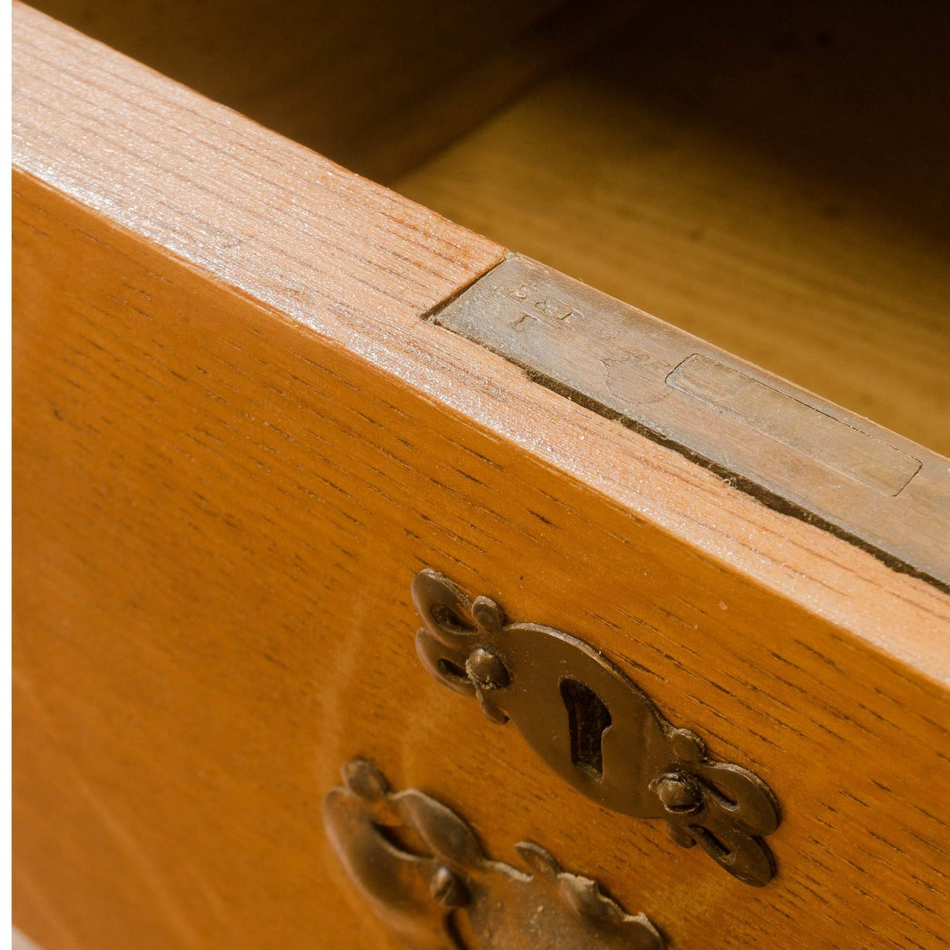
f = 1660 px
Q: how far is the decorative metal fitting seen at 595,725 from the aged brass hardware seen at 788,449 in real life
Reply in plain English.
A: It comes to 1.5 in.
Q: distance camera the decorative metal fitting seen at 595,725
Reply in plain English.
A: Depth: 6.7 in.
